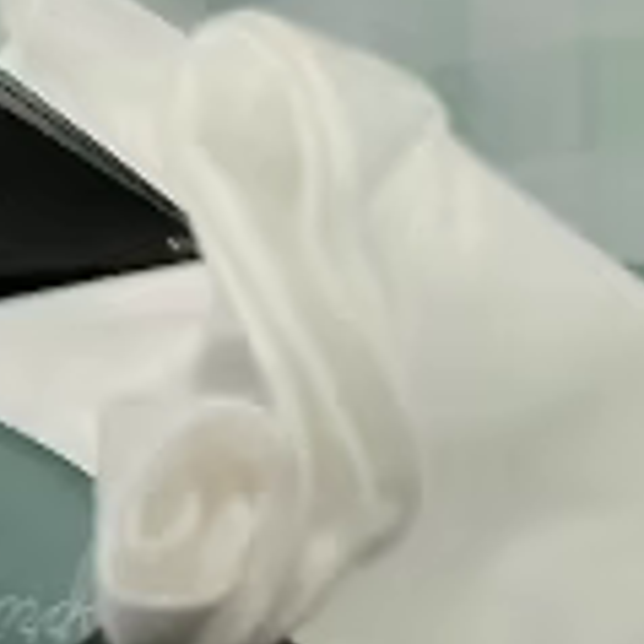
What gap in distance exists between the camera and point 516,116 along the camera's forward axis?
18.06 inches

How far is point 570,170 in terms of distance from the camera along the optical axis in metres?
0.445

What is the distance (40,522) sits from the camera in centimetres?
52.4

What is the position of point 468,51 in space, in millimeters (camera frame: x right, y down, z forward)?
(53, -100, 476)

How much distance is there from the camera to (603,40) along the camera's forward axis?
17.80 inches

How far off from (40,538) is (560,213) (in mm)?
253

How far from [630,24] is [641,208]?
0.219 ft

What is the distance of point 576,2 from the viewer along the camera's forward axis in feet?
1.509

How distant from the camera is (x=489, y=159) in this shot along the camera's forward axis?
46.0cm

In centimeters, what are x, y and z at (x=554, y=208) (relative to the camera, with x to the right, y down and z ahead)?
(8.0, -3.9, 44.5)

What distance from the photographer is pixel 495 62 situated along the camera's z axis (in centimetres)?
46.8

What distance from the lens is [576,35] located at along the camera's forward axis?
0.457 metres

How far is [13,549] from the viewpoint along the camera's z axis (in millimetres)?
530

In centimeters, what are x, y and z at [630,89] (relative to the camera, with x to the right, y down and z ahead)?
(10.4, -7.9, 44.3)
